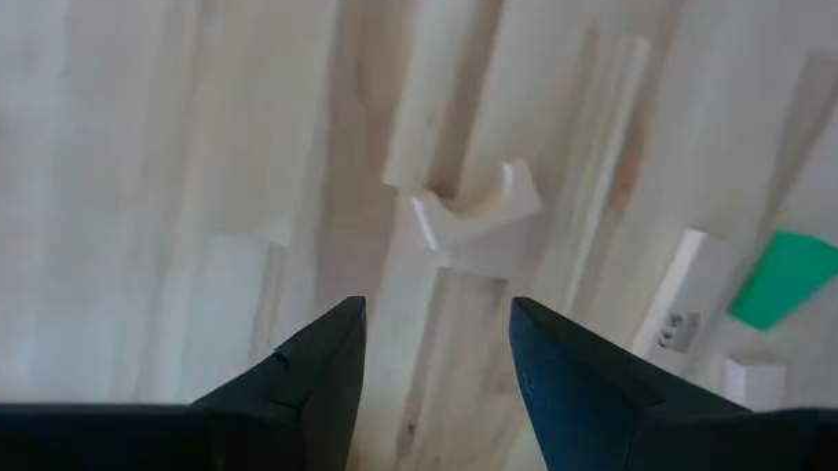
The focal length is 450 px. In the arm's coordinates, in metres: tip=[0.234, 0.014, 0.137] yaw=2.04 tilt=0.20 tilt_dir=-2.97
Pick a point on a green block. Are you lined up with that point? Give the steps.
Green block: at (801, 263)
Where the gripper would land: (406, 233)
Error right in the image ≈ 0.242 m
Error up in the image ≈ -0.020 m
Image right, in the arm's axes = (cos(yaw), sin(yaw)) = (cos(2.04), sin(2.04)) = (-0.452, 0.892)
Image up, in the arm's axes = (-sin(yaw), cos(yaw)) = (-0.892, -0.452)
Move = error right * image right + error up * image up = 0.242 * (-0.452, 0.892) + (-0.020) * (-0.892, -0.452) = (-0.092, 0.225) m
New position = tip + move = (0.234, 0.014) + (-0.092, 0.225) = (0.142, 0.239) m
Length of the move = sqrt((-0.092)^2 + 0.225^2) = 0.243 m
Lined up (within 0.02 m)? 0.243 >= 0.02, so no
